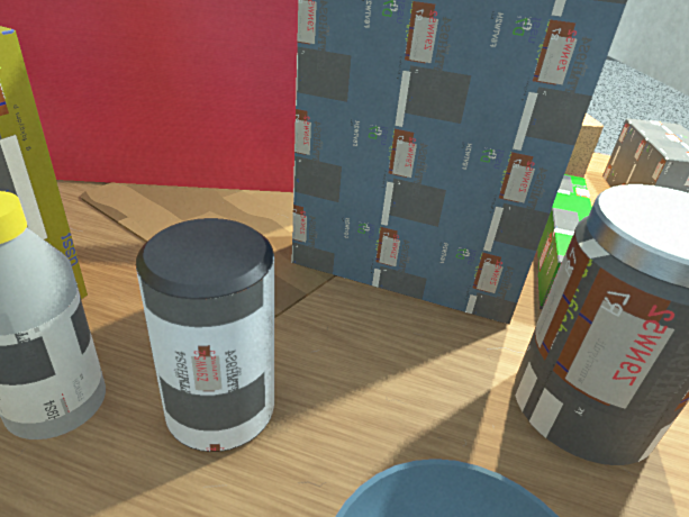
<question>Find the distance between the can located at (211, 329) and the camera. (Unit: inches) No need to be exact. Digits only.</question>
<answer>9</answer>
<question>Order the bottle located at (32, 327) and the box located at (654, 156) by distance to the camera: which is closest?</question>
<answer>bottle</answer>
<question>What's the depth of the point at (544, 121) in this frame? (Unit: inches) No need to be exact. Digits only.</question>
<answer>12</answer>
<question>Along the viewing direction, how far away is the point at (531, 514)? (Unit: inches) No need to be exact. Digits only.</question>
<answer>10</answer>
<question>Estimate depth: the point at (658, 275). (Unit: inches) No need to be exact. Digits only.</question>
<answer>9</answer>
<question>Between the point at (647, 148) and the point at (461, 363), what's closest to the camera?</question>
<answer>point at (461, 363)</answer>
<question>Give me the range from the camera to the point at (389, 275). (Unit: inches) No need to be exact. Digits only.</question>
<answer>16</answer>
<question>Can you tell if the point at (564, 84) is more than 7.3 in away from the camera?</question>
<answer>yes</answer>
